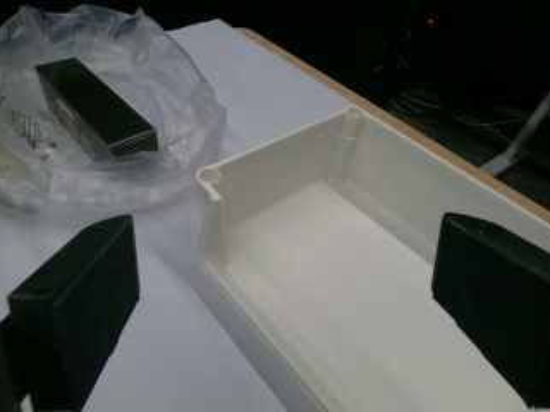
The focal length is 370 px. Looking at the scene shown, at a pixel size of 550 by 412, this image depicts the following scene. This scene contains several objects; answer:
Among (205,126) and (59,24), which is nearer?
(205,126)

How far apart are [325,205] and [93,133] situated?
0.781ft

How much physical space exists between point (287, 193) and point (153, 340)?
0.191 m

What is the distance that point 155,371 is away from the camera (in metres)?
0.253

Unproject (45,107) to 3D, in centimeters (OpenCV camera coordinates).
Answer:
(-27.6, -11.9, 43.0)

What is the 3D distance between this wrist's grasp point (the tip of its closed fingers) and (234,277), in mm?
212

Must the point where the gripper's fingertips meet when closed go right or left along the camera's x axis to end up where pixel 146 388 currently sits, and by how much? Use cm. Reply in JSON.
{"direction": "left", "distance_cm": 8.8}

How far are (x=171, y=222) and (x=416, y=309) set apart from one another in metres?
0.230

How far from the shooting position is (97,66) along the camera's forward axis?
18.53 inches

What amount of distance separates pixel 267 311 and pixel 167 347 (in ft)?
0.263

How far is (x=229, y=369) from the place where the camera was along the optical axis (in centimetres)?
26.2

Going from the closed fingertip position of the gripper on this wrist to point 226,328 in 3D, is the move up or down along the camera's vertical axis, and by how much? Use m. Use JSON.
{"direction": "down", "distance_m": 0.087}

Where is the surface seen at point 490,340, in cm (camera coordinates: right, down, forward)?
(4.6, 2.9, 8.2)

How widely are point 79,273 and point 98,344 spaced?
17 mm

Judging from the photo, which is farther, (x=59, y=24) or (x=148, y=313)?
(x=59, y=24)

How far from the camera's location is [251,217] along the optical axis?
14.23 inches

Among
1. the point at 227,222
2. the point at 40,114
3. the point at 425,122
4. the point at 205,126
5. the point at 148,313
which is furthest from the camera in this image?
the point at 425,122

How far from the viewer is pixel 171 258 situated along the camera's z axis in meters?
0.319

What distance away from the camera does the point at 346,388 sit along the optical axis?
0.874 ft

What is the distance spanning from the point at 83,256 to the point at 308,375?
0.234m

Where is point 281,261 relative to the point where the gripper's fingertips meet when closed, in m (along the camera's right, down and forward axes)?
(0.003, 0.043, 0.221)

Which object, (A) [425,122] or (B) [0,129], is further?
(A) [425,122]

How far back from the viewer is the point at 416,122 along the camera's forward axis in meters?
1.893

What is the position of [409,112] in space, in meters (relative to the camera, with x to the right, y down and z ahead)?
(0.686, -0.480, 1.953)

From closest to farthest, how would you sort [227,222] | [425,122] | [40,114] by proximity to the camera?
[227,222] → [40,114] → [425,122]

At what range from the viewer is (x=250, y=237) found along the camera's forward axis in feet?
1.136

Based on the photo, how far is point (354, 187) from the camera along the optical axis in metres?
0.410
